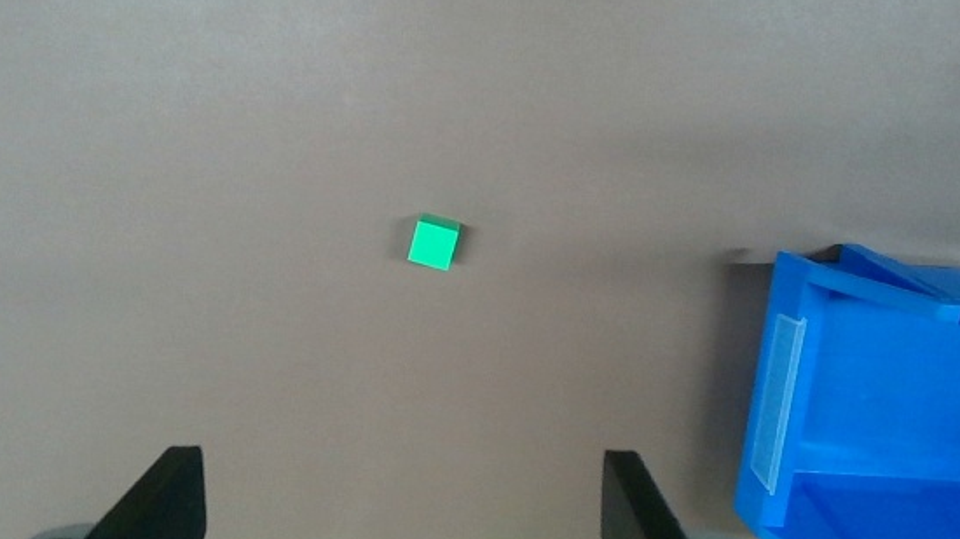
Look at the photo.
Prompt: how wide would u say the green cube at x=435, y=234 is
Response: 36 mm

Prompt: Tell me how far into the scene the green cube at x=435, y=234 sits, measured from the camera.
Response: 559 mm

